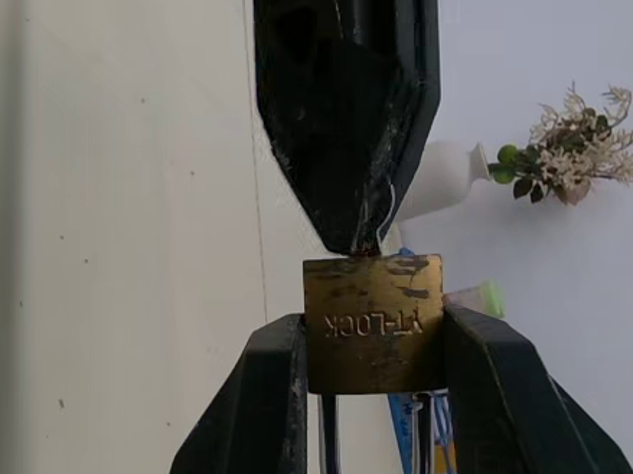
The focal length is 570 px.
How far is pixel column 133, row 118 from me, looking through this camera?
Pixel column 133, row 118 has a depth from the camera of 27.4 centimeters.
